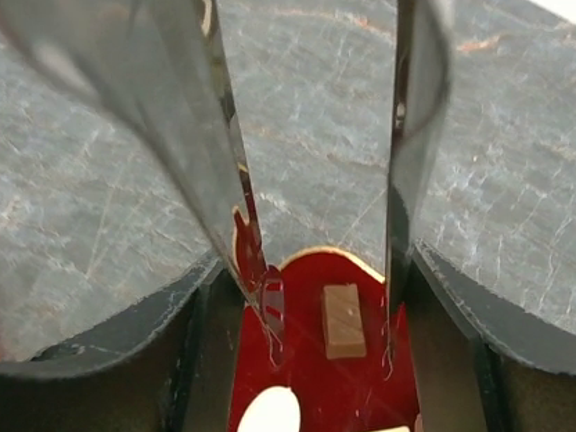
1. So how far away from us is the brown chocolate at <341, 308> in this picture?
Its depth is about 11.0 inches.
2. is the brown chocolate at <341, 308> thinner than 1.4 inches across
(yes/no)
Yes
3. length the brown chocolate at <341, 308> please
1.4 inches.
